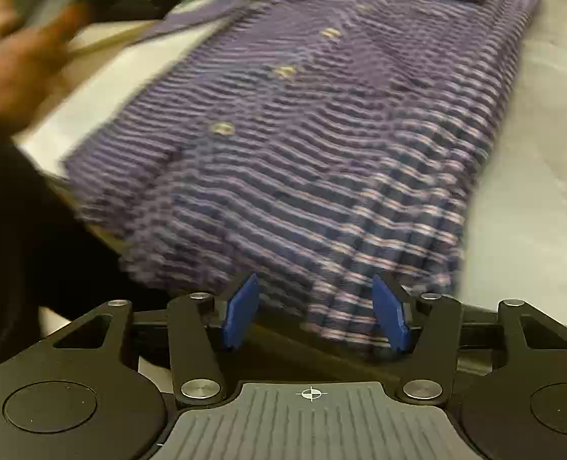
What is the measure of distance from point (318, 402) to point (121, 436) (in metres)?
0.034

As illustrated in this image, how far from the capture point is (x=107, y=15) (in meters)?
0.276

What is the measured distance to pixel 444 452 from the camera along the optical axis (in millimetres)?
48

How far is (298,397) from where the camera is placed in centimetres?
6.3

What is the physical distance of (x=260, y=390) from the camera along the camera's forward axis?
6.5 centimetres

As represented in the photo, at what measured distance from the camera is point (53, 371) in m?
0.063

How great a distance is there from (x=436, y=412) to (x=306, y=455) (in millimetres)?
23

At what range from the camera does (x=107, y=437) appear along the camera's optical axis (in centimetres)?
5.0

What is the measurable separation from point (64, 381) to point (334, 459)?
51 mm

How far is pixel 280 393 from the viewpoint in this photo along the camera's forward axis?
0.210 ft

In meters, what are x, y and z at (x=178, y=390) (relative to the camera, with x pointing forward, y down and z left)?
(0.063, 0.029, 0.019)

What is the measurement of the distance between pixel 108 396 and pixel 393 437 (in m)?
0.050

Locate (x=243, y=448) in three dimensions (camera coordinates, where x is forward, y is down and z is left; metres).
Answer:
(0.052, 0.035, 0.007)

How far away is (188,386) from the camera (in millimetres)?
64

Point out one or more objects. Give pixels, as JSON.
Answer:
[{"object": "checked shirt", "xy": [333, 118]}]
